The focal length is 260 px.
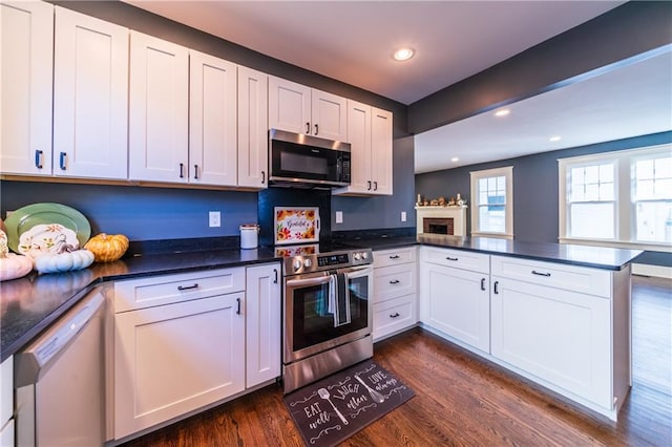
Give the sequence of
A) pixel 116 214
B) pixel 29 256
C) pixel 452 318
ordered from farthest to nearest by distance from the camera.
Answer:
1. pixel 452 318
2. pixel 116 214
3. pixel 29 256

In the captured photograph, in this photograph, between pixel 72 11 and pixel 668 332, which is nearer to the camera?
pixel 72 11

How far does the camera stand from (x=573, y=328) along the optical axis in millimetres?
1644

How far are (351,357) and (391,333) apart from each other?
56 cm

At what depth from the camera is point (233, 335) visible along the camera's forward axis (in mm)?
1615

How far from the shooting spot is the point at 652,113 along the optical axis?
357 centimetres

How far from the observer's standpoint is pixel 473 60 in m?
2.23

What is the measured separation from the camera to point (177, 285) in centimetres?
144

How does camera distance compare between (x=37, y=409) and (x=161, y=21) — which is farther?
(x=161, y=21)

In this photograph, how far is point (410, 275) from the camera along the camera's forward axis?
2594 millimetres

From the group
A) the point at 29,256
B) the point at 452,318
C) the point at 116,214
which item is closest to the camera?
the point at 29,256

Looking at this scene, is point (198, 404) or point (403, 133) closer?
point (198, 404)

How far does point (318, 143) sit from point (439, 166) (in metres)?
5.91

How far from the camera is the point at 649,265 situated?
474 centimetres

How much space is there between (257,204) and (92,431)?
1.60m

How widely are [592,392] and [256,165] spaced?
8.69 feet

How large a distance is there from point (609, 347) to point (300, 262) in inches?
74.9

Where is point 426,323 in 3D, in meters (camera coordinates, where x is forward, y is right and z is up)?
(2.64, 0.92, -1.02)

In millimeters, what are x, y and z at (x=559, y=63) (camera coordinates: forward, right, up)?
(1901, 1634, 1173)

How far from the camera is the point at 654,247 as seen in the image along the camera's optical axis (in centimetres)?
462

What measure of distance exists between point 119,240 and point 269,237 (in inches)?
40.1

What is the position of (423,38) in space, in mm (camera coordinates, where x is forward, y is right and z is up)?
(1952, 659, 1393)

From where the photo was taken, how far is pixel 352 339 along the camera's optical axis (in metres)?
2.08
